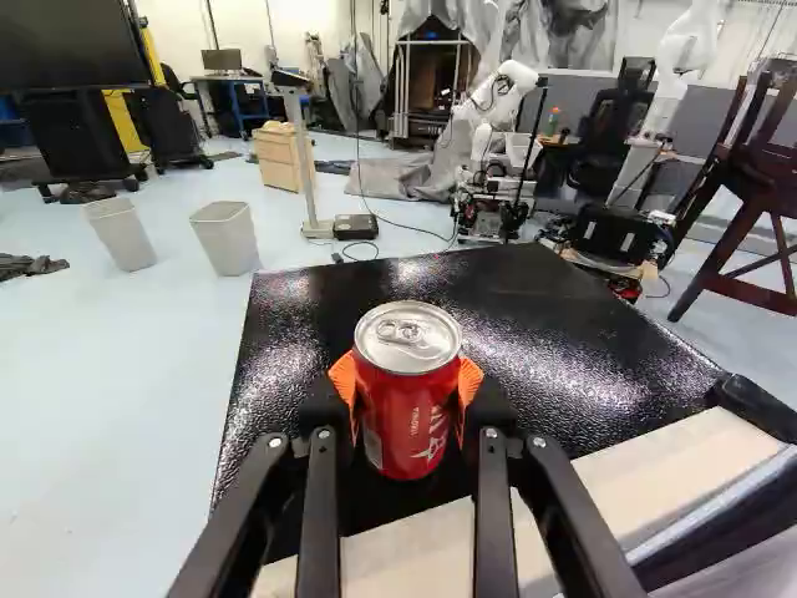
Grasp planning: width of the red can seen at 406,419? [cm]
5.1 centimetres
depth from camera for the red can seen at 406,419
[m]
0.166 metres
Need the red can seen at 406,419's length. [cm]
11.7 centimetres
